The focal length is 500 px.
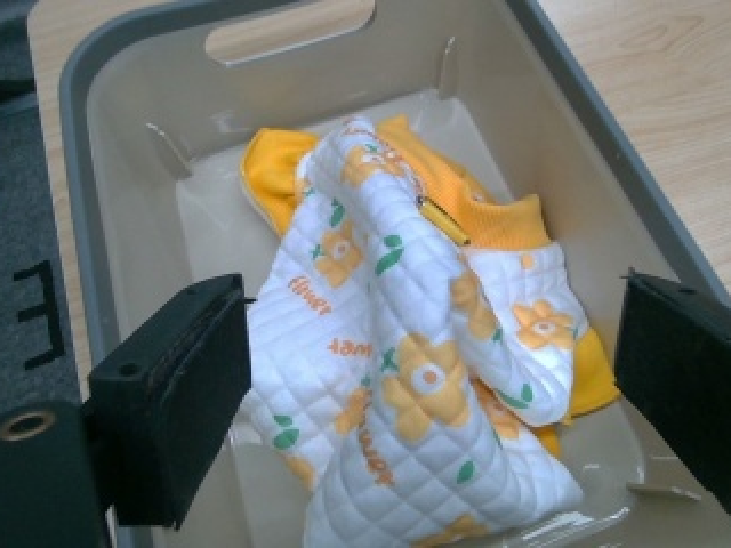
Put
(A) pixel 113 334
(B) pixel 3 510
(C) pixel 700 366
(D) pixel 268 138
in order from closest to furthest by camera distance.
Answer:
(B) pixel 3 510
(C) pixel 700 366
(A) pixel 113 334
(D) pixel 268 138

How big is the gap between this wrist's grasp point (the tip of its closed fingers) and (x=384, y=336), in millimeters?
41

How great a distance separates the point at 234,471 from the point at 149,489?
16.6 cm

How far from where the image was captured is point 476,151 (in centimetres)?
27.6

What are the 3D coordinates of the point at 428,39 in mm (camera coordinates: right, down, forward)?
(33, -123, 259)

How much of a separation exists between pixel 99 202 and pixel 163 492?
149mm

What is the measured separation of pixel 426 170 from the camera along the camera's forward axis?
22.5 centimetres

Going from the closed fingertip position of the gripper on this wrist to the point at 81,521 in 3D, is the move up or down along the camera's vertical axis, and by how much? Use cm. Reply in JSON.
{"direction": "down", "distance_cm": 1.6}

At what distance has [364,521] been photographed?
0.147m

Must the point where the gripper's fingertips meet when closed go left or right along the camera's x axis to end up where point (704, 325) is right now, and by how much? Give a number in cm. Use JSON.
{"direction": "right", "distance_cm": 3.9}

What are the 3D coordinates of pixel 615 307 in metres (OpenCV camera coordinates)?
(0.104, 0.014, 0.203)

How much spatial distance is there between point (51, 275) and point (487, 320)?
39.41 inches

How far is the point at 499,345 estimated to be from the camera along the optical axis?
16.0 centimetres

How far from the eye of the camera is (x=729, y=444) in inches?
2.72

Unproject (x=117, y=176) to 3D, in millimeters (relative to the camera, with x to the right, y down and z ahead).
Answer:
(-104, -41, 211)

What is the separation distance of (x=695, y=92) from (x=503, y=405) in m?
0.243

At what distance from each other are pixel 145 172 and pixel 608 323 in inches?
8.90

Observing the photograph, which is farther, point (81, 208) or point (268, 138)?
point (268, 138)

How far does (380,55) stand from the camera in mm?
262

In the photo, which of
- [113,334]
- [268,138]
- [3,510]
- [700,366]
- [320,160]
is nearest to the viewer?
[3,510]

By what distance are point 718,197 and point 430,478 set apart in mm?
233

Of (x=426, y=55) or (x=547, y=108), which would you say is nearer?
(x=547, y=108)

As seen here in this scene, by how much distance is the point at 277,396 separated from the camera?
18.6cm

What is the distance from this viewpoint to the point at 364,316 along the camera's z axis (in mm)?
197

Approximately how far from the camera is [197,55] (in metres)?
0.231

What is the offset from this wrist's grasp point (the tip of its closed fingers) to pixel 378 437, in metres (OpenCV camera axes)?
(-0.010, 0.040, 0.031)

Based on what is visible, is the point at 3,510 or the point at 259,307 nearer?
the point at 3,510
